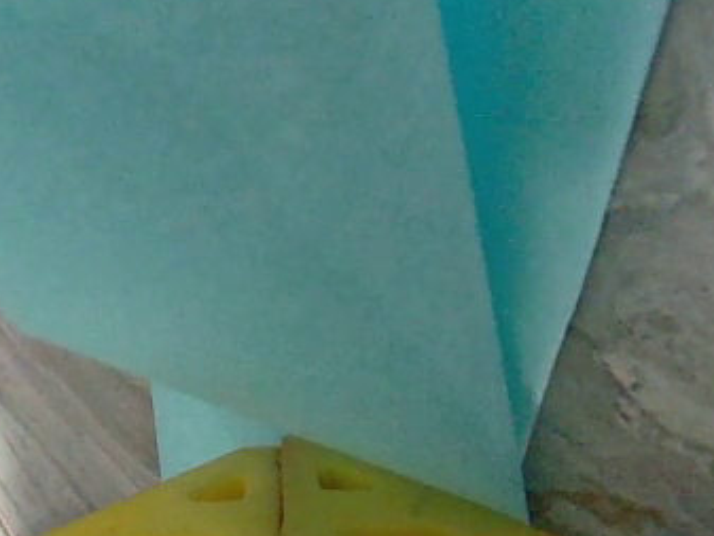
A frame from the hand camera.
Q1. How much distance separates the camera from the point at <592, 378>?
[1] 69 millimeters
[2] 102 millimeters
A1. [1] 69 millimeters

Q2. Please estimate how far the point at <352, 73> lies from the point at <382, 301>.
A2. 22 millimeters

Q3. Please give distance of the point at <604, 356> from the point at <564, 149>.
A3. 16 millimeters

Q4. How far does the point at <204, 225> lie from the point of view of this shot?
[1] 53 millimeters
[2] 29 millimeters
[3] 95 millimeters
[4] 16 millimeters
A4. [3] 95 millimeters

